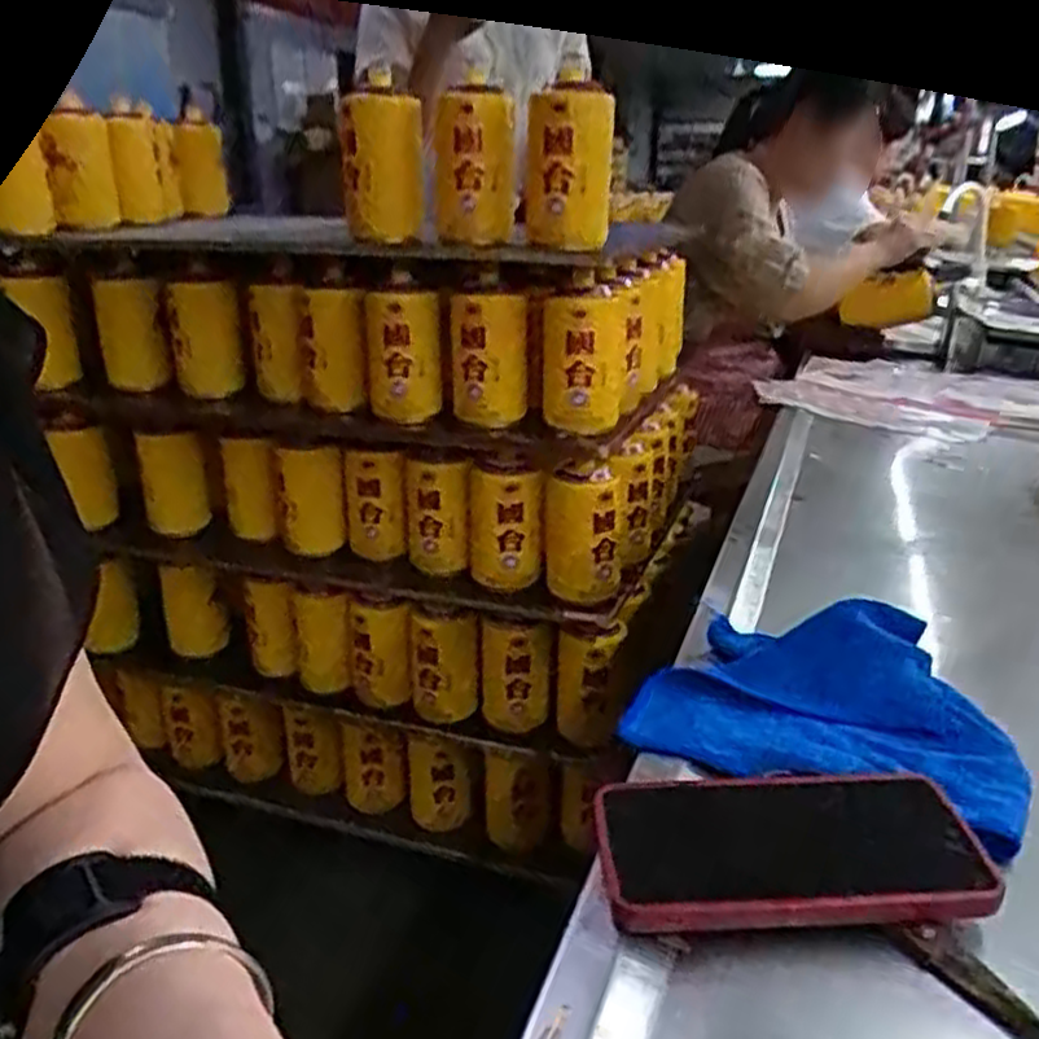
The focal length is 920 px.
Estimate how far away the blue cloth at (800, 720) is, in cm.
53.1
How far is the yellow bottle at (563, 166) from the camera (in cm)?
91.2
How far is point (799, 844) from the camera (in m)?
0.41
